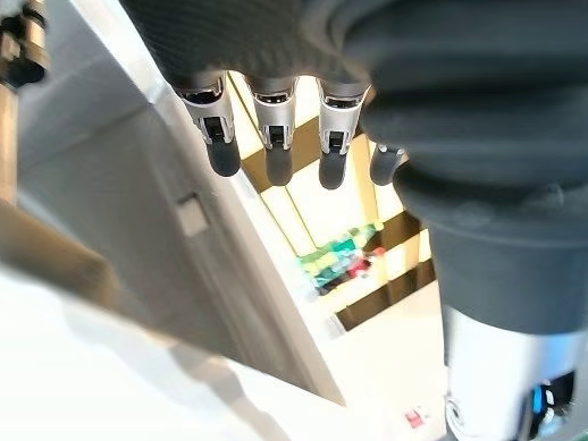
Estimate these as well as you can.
For the spot at pixel x=161, y=423 and the spot at pixel x=469, y=189, whose distance to the camera is larger?

The spot at pixel x=161, y=423 is more distant.

I need the actual distance from the spot at pixel x=227, y=22 to the spot at pixel x=435, y=31, not the on-screen one.

About 4.1 cm.

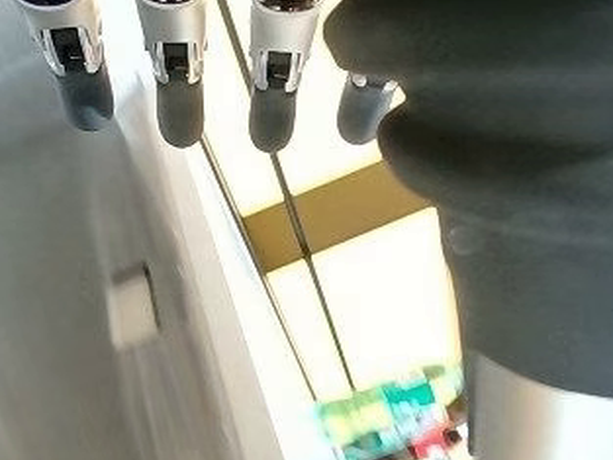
For the spot at pixel x=602, y=386 and the spot at pixel x=51, y=30, whose distance to the camera is larger?

The spot at pixel x=51, y=30 is more distant.

I need the actual distance from the spot at pixel x=331, y=42 to the spot at pixel x=398, y=173, not the on-screen one.

About 1.5 cm.

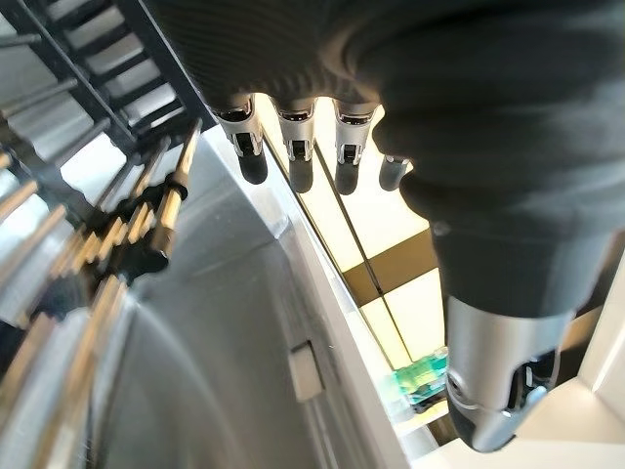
For the spot at pixel x=43, y=337 and the spot at pixel x=331, y=56, whose distance to the camera is larger?

The spot at pixel x=43, y=337 is more distant.

I need the actual distance from the spot at pixel x=354, y=150 to the spot at pixel x=236, y=97, not the on-screen one.

About 7.5 cm.

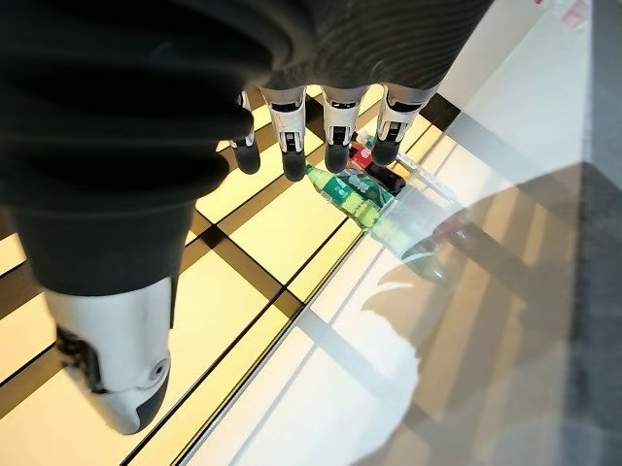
For the spot at pixel x=222, y=172 and the spot at pixel x=328, y=77, whose distance to the camera is larger?

The spot at pixel x=328, y=77 is more distant.

I need the actual distance from the spot at pixel x=328, y=77 to the spot at pixel x=572, y=203, not the on-screen one.

About 12.0 cm.

